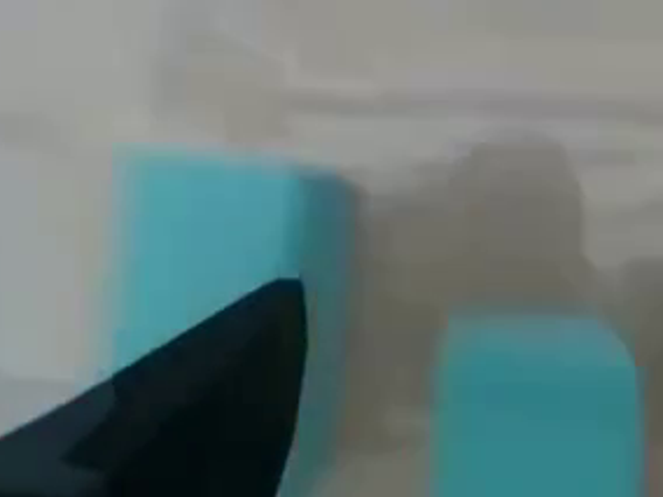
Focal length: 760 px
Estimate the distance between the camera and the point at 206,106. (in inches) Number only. 5.8
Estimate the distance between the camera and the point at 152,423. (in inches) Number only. 2.7
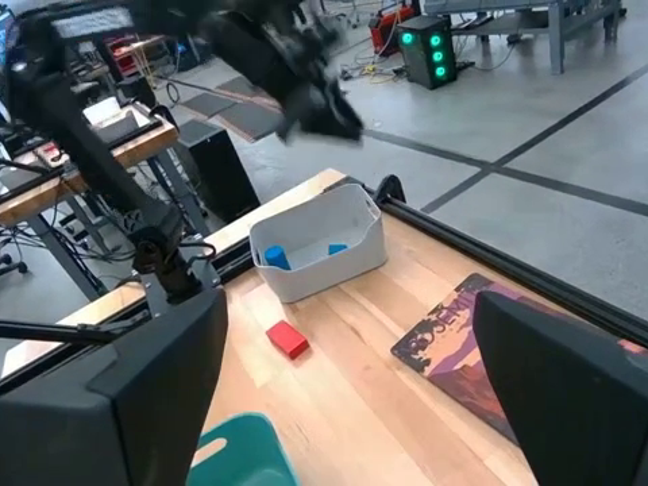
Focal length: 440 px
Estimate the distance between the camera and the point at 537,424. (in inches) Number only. 3.3
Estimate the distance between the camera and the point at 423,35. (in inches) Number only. 129.0
